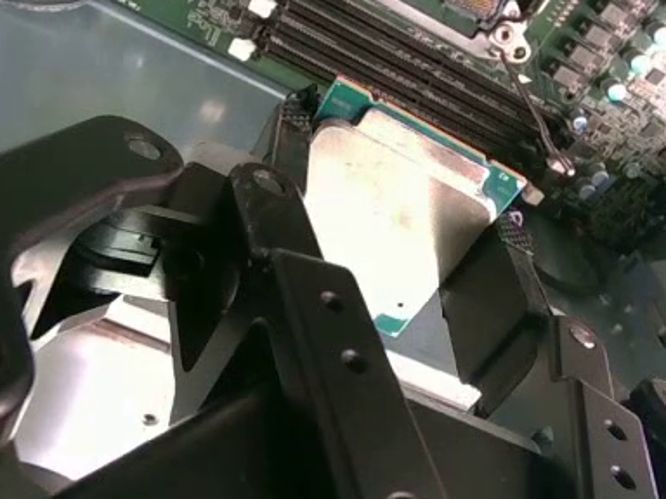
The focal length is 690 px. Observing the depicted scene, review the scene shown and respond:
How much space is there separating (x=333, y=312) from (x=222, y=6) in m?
0.231

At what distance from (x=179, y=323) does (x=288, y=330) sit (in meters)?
0.034

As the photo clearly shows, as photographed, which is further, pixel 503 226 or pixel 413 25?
pixel 413 25

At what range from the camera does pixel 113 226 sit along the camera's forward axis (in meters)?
0.103

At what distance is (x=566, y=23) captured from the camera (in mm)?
282

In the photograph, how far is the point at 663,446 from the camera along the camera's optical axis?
10.8 cm

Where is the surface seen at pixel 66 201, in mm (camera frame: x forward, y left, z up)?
(88, 34, 6)

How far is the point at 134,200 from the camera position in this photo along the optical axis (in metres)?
0.100

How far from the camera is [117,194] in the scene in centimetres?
9.5

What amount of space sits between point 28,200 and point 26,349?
0.025 metres

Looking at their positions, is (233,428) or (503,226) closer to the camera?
(233,428)

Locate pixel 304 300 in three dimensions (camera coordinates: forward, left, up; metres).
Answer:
(0.086, 0.004, -0.006)

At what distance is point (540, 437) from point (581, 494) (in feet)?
0.060

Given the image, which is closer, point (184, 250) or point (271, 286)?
point (271, 286)

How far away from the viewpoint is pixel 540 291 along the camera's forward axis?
135mm

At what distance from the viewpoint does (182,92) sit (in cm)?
26.4

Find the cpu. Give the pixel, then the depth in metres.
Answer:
(389, 207), 0.142 metres

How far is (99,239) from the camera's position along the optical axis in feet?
0.342
